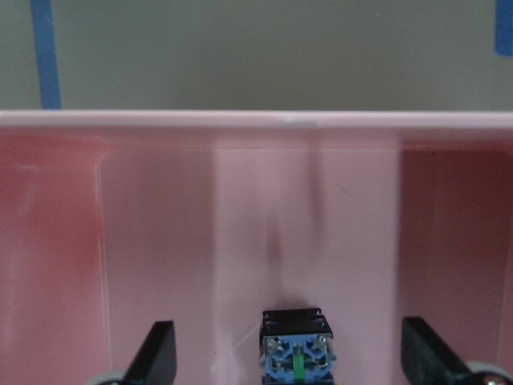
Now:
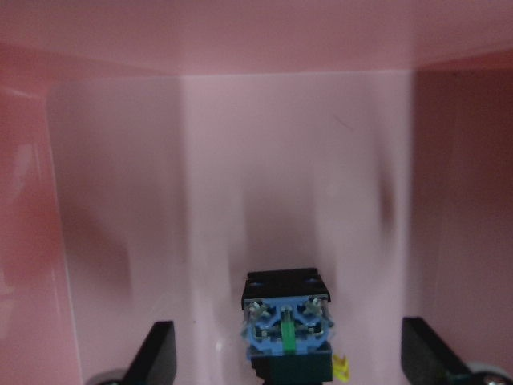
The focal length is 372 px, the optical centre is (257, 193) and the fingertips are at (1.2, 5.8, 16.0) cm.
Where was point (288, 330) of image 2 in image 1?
[298, 362]
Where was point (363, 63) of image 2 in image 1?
[361, 147]
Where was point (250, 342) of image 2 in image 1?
[267, 371]
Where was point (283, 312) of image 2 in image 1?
[295, 347]
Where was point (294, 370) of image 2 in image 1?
out of view
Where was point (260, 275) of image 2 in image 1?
[275, 314]
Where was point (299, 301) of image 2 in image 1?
[308, 338]
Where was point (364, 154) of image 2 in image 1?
[361, 216]
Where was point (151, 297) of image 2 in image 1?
[178, 330]
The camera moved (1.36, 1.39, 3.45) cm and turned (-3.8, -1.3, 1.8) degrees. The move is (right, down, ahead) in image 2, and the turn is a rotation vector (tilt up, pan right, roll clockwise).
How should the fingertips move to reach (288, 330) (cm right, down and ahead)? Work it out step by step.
Match in image 1: (298, 362)
Lens distortion: small
Corrected for the turn = (298, 362) rotated by (3.8, 1.3, -1.8) degrees = (310, 332)
Shift in x = 310 − 288 = 22 px
Pixels from centre = 310 − 257 = 53 px
Depth = (focal length × move right − pixels from centre × move ahead) / shift = (372 × 1.36 − 53 × 3.45) / 22 = (505.92 − 182.85) / 22 = 323.07 / 22 = 14.7 cm
Right of the camera = (x − centre x) × depth / focal length = (288 − 257) × 14.7 / 372 = 1.2 cm
Down from the camera = (y − centre y) × depth / focal length = (330 − 193) × 14.7 / 372 = 5.4 cm
From the fingertips = (right, down, depth) − fingertips = (1.2, 5.4, 14.7) − (1.2, 5.8, 16.0) = (0.0, -0.4, -1.3) cm
If I closed now, would that point be between the fingertips? yes
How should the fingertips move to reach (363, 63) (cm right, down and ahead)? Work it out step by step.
Match in image 1: (361, 147)
Lens distortion: small
Corrected for the turn = (361, 147) rotated by (3.8, 1.3, -1.8) degrees = (369, 118)
Shift in y = 118 − 63 = 55 px
Pixels from centre = 118 − 193 = -75 px
Depth = (focal length × move down − pixels from centre × move ahead) / shift = (372 × 1.39 − (-75) × 3.45) / 55 = (517.08 − (-258.75)) / 55 = 775.83 / 55 = 14.1 cm
Right of the camera = (x − centre x) × depth / focal length = (363 − 257) × 14.1 / 372 = 4.0 cm
Down from the camera = (y − centre y) × depth / focal length = (63 − 193) × 14.1 / 372 = -4.9 cm
From the fingertips = (right, down, depth) − fingertips = (4.0, -4.9, 14.1) − (1.2, 5.8, 16.0) = (2.8, -10.7, -1.9) cm
If I closed now, would that point be between the fingertips? no
